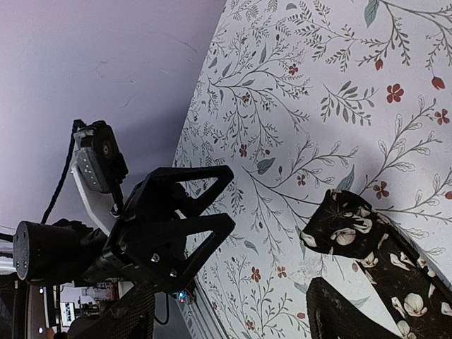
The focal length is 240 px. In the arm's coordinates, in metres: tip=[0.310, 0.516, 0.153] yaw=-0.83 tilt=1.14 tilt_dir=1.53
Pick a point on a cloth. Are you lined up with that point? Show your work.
Cloth: pixel (346, 227)
Where the gripper would land if it went straight down: (358, 256)
Offset right in the picture: about 0.004 m
Offset up in the picture: about 0.022 m
Picture right, in the arm's axes = (cos(yaw), sin(yaw)) = (cos(-0.83), sin(-0.83)) = (0.675, -0.738)
Picture up, in the arm's axes = (-sin(yaw), cos(yaw)) = (0.738, 0.675)
Move = offset right * picture right + offset up * picture up = 0.004 * (0.675, -0.738) + 0.022 * (0.738, 0.675) = (0.019, 0.012) m
Goal = tip + move = (0.310, 0.516) + (0.019, 0.012) = (0.329, 0.528) m
Distance to move = sqrt(0.019^2 + 0.012^2) = 0.022 m
Lined up (within 0.02 m)? 0.022 >= 0.02, so no
